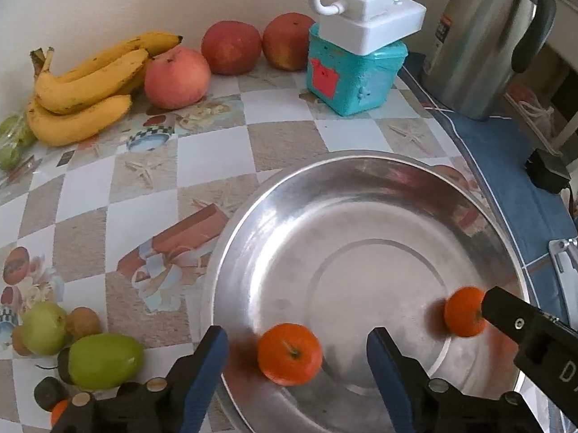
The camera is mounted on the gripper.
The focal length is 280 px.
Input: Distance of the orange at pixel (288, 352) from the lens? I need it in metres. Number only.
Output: 0.14
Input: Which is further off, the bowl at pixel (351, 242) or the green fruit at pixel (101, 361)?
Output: bowl
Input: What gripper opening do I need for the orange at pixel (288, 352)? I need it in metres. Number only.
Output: 0.04
